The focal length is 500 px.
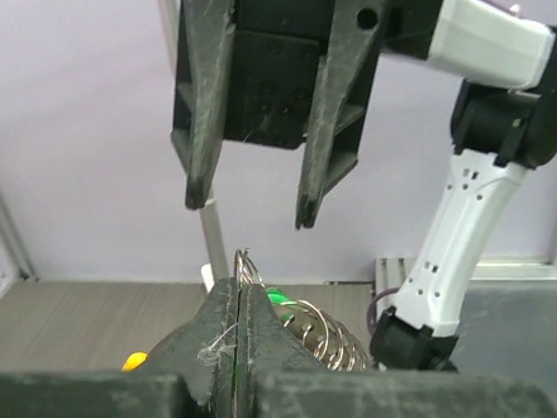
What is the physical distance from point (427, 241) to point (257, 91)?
0.374 metres

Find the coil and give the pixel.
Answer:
(329,329)

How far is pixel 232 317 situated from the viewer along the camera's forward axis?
4.32 inches

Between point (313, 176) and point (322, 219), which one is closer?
point (313, 176)

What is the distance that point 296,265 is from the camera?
3.016 ft

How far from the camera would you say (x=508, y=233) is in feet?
2.727

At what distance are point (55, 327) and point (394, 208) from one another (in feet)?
2.021

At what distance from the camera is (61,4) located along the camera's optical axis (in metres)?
0.735

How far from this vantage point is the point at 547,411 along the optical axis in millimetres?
36

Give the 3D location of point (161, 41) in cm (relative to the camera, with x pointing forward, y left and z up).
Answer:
(74.6, 17.7, 25.1)

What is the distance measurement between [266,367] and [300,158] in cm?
74.2

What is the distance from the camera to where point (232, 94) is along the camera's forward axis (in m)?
0.223

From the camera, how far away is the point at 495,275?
827mm

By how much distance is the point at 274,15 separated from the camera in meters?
0.209

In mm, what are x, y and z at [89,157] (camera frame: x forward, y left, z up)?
(859, 335, 90)

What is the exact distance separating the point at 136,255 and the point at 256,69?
79.5 cm

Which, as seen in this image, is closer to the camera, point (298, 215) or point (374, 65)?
point (298, 215)
